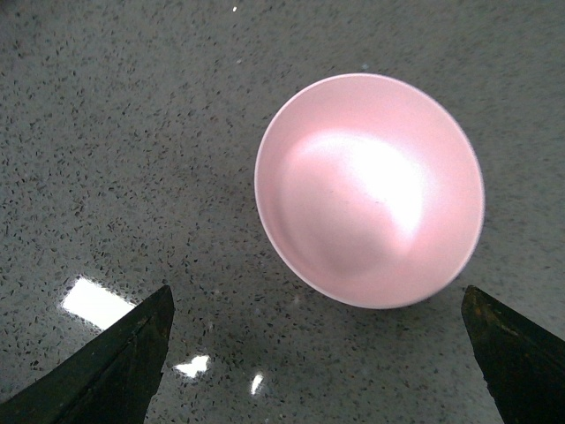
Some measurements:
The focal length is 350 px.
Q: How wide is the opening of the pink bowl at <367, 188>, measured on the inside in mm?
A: 114 millimetres
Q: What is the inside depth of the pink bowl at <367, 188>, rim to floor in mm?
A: 44 millimetres
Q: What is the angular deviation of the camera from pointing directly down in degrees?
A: 15°
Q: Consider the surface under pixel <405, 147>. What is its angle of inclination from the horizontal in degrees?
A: 66°
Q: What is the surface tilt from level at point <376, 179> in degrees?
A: 4°
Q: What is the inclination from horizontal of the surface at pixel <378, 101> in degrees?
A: 72°
